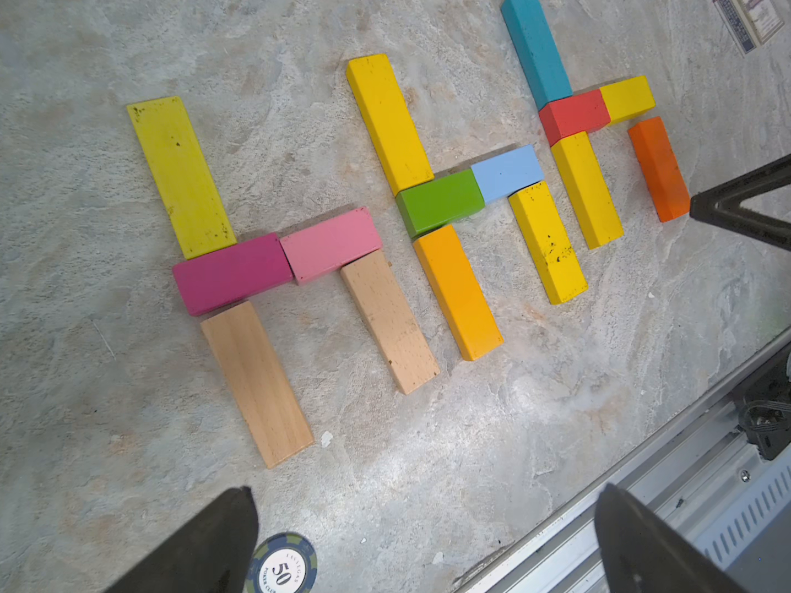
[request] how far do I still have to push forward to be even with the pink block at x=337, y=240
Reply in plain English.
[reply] 170 millimeters more.
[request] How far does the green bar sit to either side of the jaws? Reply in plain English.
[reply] That's 10 millimeters right.
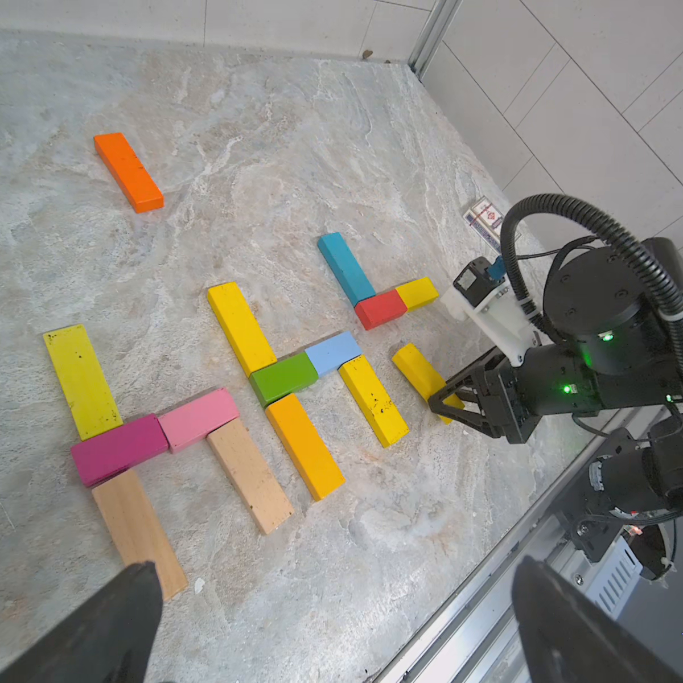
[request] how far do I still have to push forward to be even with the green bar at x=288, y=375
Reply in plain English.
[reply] 253 millimeters more.
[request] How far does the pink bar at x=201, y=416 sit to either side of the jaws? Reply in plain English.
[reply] That's 114 millimeters left.
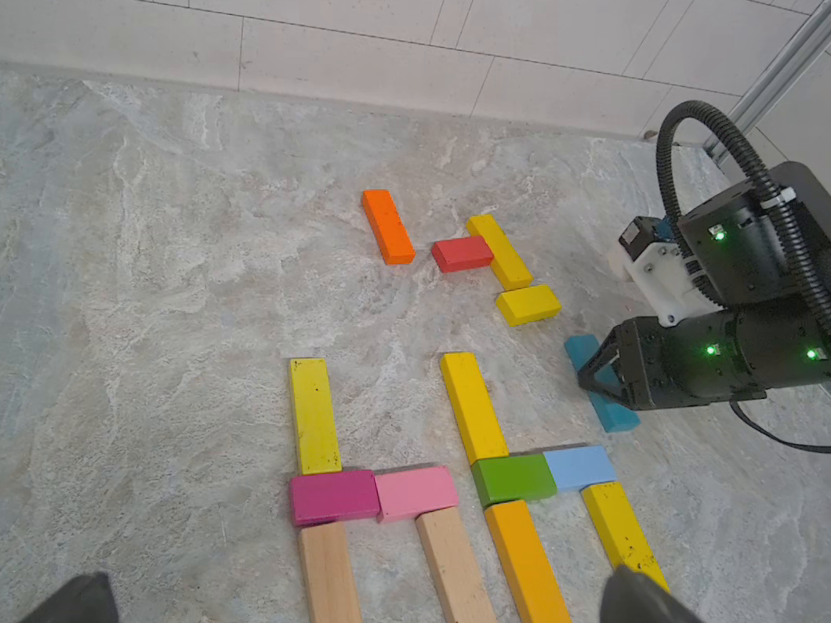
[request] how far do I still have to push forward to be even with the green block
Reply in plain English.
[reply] 233 millimeters more.
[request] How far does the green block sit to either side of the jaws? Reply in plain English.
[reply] That's 113 millimeters right.
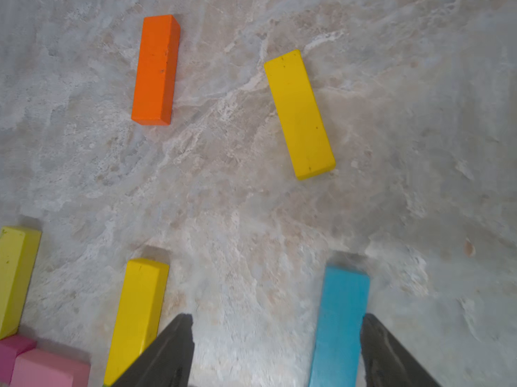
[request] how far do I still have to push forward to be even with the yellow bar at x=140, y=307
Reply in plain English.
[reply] 65 millimeters more.
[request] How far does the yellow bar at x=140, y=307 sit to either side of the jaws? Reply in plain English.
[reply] That's 106 millimeters left.
